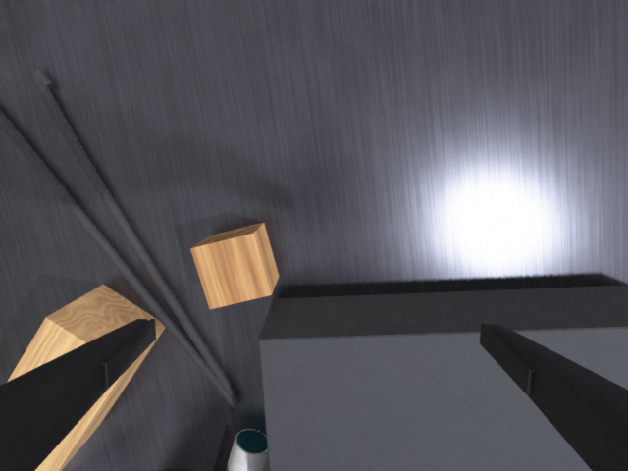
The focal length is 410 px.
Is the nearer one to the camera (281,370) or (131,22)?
(281,370)

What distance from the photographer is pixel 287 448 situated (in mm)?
237

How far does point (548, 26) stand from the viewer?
0.815 feet

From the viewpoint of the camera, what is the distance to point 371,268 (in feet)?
0.924

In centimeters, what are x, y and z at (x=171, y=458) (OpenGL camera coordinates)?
(-11.1, -17.3, -31.7)

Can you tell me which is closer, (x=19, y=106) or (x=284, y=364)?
(x=284, y=364)

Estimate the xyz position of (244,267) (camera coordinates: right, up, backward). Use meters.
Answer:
(-0.041, -0.019, -0.244)

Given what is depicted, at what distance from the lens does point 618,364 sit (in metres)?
0.220

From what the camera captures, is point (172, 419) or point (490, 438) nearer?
point (490, 438)

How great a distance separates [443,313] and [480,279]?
0.174 ft

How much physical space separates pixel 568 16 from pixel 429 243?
160 mm

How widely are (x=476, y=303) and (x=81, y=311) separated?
0.247 meters

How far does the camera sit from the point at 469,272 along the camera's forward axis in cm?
28.0

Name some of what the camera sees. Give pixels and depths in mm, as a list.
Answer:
- box (426, 378): 225 mm
- cube (235, 266): 244 mm
- battery (248, 451): 285 mm

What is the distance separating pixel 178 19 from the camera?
255 millimetres

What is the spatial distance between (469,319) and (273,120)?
17.2cm

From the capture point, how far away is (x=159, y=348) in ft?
0.981

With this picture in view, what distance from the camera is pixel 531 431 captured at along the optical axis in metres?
0.229
